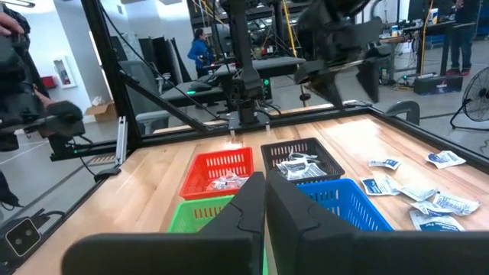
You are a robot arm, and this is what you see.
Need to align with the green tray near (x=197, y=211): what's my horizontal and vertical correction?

0.07 m to the left, 0.16 m down.

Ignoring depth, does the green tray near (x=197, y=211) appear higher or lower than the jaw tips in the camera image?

Lower.

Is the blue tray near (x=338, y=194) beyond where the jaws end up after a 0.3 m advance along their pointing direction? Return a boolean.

False

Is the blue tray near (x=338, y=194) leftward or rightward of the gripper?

Right.

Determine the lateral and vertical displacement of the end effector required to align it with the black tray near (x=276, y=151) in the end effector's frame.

0.05 m to the right, 0.14 m down.

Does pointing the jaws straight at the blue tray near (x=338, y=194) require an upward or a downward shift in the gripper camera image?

Down.

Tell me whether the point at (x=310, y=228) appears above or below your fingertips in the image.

Below.

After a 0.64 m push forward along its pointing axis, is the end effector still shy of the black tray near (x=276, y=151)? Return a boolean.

False

